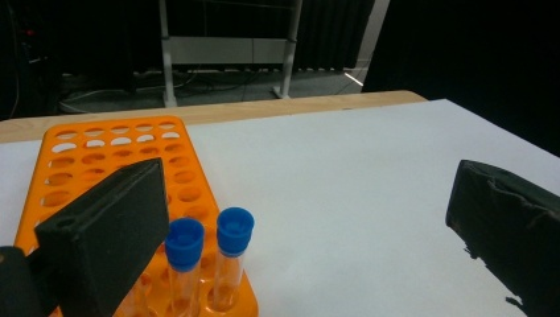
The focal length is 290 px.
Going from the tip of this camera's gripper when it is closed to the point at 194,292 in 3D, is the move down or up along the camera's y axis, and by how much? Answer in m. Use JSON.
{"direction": "down", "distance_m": 0.058}

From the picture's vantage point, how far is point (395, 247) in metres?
0.275

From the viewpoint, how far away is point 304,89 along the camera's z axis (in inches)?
86.00

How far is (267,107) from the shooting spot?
52.1cm

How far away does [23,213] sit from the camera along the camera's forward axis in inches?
7.52

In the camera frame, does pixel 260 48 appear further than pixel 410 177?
Yes

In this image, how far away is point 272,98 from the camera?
1.971 m

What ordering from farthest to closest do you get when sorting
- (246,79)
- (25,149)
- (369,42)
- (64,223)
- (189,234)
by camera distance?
(369,42)
(246,79)
(25,149)
(189,234)
(64,223)

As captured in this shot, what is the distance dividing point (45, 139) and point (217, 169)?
0.160 meters

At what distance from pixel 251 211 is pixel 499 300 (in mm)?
232

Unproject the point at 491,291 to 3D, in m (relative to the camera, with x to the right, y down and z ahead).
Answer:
(0.188, 0.117, 0.251)

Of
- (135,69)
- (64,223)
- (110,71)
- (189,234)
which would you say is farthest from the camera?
(135,69)

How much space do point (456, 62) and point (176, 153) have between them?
49.52 inches

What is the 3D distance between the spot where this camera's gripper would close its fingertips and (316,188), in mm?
221

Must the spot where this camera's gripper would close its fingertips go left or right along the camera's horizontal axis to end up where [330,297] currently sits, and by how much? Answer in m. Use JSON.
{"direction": "right", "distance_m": 0.030}

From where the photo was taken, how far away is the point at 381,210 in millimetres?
315

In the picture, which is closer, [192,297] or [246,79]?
[192,297]

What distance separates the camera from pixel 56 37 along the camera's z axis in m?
1.546

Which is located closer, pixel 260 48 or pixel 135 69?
pixel 260 48

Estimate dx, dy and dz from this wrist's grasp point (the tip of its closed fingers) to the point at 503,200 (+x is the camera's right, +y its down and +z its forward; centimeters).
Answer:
(4.2, 0.3, -4.6)

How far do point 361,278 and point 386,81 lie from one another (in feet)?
4.759

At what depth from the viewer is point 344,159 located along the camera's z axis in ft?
1.270

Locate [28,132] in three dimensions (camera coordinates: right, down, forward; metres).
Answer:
(-0.324, -0.033, 0.366)

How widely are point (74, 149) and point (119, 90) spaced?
176.9 centimetres

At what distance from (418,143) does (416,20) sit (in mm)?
1093

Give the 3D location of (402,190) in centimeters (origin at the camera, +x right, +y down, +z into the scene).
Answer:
(15.0, 3.9, 34.8)

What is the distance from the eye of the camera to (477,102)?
1.088m
